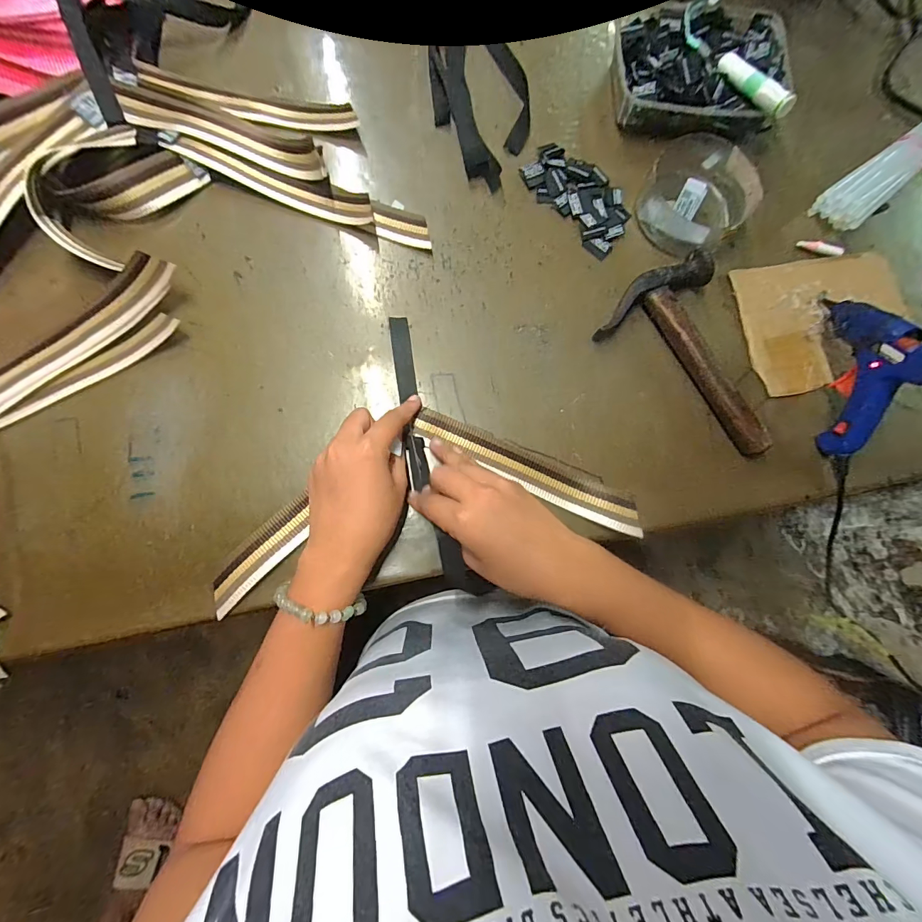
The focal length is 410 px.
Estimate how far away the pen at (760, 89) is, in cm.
38.4
